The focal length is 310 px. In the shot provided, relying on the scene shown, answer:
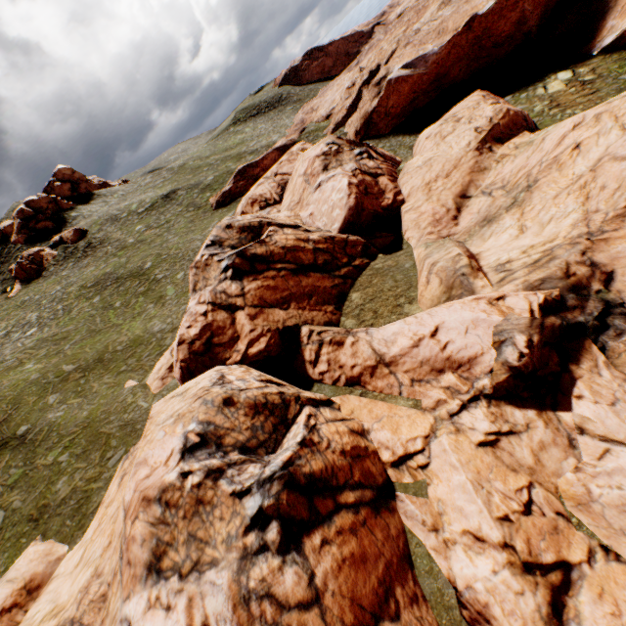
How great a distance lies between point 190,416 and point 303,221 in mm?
22125

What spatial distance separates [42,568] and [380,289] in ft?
80.2

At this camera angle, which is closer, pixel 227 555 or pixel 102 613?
pixel 227 555

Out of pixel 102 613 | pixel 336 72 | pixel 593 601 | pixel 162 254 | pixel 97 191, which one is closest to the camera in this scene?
pixel 593 601

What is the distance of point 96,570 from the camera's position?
12.9 meters

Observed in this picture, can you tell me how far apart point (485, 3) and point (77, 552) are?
62620 mm

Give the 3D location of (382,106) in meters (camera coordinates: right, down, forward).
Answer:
(8.91, -26.35, 39.88)

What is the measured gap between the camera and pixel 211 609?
8.83 metres

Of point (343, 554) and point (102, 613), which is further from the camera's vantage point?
point (102, 613)

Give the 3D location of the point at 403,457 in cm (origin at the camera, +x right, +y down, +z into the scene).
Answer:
(412, 658, 1427)

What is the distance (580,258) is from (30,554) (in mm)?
31438

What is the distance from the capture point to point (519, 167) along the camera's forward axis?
2158 cm

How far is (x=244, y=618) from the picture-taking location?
8500 millimetres

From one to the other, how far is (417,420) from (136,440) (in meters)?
17.7

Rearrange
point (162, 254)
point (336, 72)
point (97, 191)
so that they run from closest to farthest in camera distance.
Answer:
point (162, 254)
point (97, 191)
point (336, 72)

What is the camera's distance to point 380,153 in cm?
3164

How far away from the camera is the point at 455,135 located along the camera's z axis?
94.4 ft

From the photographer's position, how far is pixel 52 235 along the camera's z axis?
5366 cm

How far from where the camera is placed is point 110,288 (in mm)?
38500

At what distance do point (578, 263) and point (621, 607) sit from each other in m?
13.1

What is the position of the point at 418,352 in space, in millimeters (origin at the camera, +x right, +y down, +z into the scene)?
(5606, 2112, 16688)

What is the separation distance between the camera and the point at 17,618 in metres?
14.1

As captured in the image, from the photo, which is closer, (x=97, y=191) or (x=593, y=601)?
(x=593, y=601)
